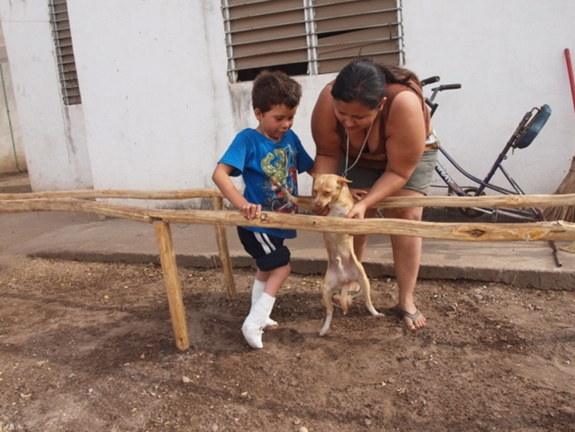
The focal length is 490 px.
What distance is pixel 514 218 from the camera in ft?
13.9

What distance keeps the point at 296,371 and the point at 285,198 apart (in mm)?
935

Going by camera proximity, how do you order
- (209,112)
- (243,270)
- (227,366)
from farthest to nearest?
(209,112) → (243,270) → (227,366)

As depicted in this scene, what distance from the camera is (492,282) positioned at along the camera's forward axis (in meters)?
3.53

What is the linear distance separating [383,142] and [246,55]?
296cm

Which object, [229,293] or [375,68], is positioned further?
[229,293]

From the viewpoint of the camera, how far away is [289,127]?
8.70 feet

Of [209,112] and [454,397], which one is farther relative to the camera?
[209,112]

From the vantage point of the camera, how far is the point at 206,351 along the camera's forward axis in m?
2.88

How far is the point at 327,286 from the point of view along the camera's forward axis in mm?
2717

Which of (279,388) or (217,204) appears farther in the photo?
(217,204)

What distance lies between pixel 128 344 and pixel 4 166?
35.4ft

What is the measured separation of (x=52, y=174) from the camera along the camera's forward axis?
769 cm

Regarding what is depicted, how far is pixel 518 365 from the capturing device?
8.21 feet

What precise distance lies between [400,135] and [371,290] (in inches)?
58.0

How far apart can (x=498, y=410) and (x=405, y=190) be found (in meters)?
1.23

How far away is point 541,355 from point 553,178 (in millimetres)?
2316

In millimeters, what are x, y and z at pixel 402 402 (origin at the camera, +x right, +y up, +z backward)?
(539, -874, -2289)

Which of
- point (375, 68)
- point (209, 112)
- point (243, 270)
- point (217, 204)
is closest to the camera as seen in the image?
point (375, 68)

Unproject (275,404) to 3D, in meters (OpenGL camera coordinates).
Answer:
(-0.06, -0.90, -2.35)

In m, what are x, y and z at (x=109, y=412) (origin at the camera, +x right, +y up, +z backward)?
(-0.87, -0.96, -2.39)

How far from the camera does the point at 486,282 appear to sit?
11.6 ft

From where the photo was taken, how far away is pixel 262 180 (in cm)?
271
